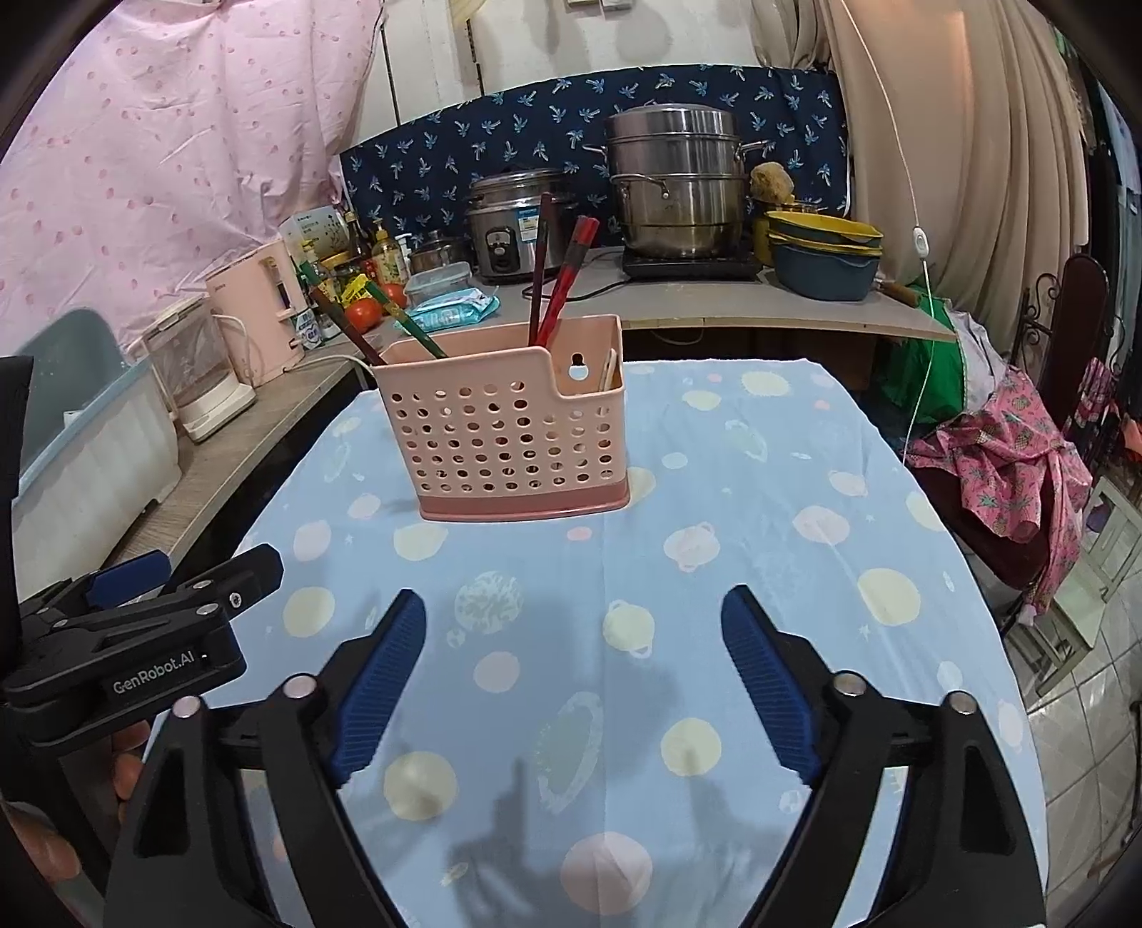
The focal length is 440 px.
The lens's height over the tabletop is 25.1cm.
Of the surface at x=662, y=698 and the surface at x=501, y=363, the surface at x=662, y=698 is lower.
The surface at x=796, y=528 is 0.0cm above the tabletop.
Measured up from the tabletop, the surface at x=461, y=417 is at 9.6cm.
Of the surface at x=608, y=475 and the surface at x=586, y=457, the surface at x=586, y=457 is higher.
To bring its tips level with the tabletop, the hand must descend 14.1cm.
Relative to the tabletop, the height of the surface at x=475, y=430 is 8.3cm.
